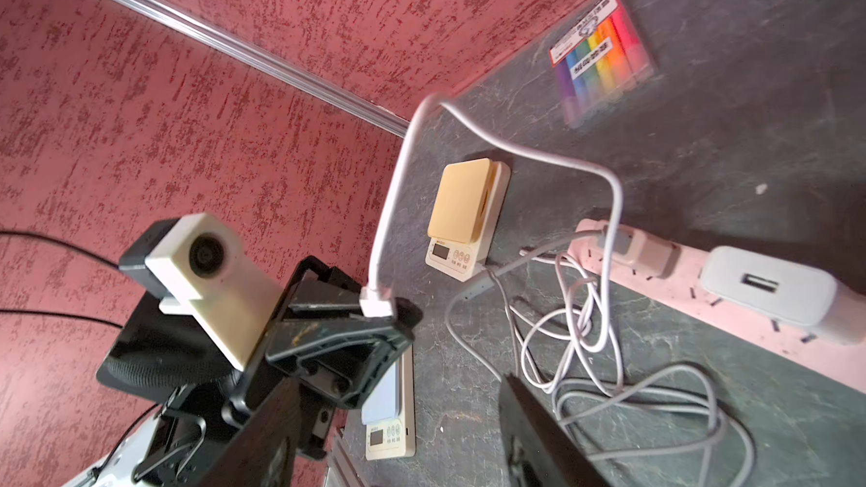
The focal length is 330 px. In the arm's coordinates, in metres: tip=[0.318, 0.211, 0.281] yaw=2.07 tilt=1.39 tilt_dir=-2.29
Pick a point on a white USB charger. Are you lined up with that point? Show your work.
White USB charger: pixel (765, 292)
Going straight down, the gripper lands at: (804, 461)
Error right in the image ~ 0.049 m, ignoring height (the point only appears left of the landing spot because of the viewpoint)
Error up in the image ~ 0.056 m
Image right, in the arm's axes = (cos(yaw), sin(yaw)) = (cos(2.07), sin(2.07)) = (-0.479, 0.878)
Image up, in the arm's axes = (-sin(yaw), cos(yaw)) = (-0.878, -0.479)
Move = error right * image right + error up * image up = 0.049 * (-0.479, 0.878) + 0.056 * (-0.878, -0.479) = (-0.073, 0.016) m
Goal = tip + move = (0.318, 0.211) + (-0.073, 0.016) = (0.245, 0.227) m
Distance to move = sqrt((-0.073)**2 + 0.016**2) = 0.075 m
Lined up (within 0.02 m)? 0.075 >= 0.02, so no
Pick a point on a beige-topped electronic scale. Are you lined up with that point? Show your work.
Beige-topped electronic scale: pixel (463, 217)
Going straight down, the gripper lands at: (804, 461)
Error right in the image ~ -0.196 m
Error up in the image ~ 0.296 m
Image right, in the arm's axes = (cos(yaw), sin(yaw)) = (cos(2.07), sin(2.07)) = (-0.479, 0.878)
Image up, in the arm's axes = (-sin(yaw), cos(yaw)) = (-0.878, -0.479)
Move = error right * image right + error up * image up = -0.196 * (-0.479, 0.878) + 0.296 * (-0.878, -0.479) = (-0.166, -0.314) m
Goal = tip + move = (0.318, 0.211) + (-0.166, -0.314) = (0.152, -0.103) m
Distance to move = sqrt((-0.166)**2 + (-0.314)**2) = 0.355 m
Lined up (within 0.02 m)? 0.355 >= 0.02, so no
